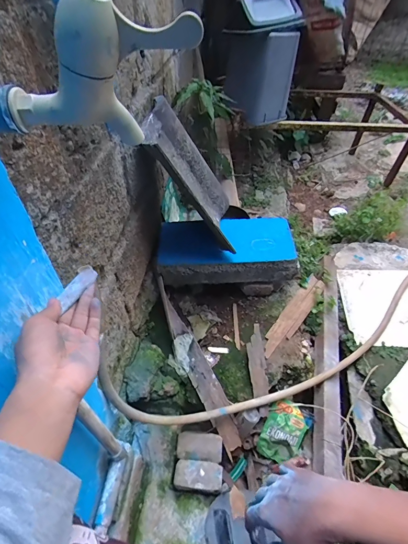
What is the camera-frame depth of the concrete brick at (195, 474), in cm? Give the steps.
Edges: (174, 473), (222, 479)
Real size across the line of sight: about 11.0 cm
Size in pixels = sqrt((222 - 174)^2 + (479 - 473)^2) = 48 px
Focal length: about 310 px
Depth = focal length * real size / size in pixels = 310 * 11.0 / 48 = 71.0 cm
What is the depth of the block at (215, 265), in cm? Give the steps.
Edges: (157, 251), (296, 252)
Real size across the line of sight: about 42.3 cm
Size in pixels = sqrt((296 - 157)^2 + (252 - 251)^2) = 139 px
Depth = focal length * real size / size in pixels = 310 * 42.3 / 139 = 94.3 cm
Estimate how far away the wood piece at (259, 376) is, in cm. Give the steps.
Edges: (253, 325), (264, 417)
Real size across the line of sight: about 24.7 cm
Size in pixels = sqrt((264 - 253)^2 + (417 - 325)^2) = 93 px
Depth = focal length * real size / size in pixels = 310 * 24.7 / 93 = 82.3 cm
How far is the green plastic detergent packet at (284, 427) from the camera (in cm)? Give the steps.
Edges: (292, 402), (267, 458)
Real size across the line of sight: about 15.6 cm
Size in pixels = sqrt((292 - 267)^2 + (458 - 402)^2) = 61 px
Depth = focal length * real size / size in pixels = 310 * 15.6 / 61 = 79.3 cm
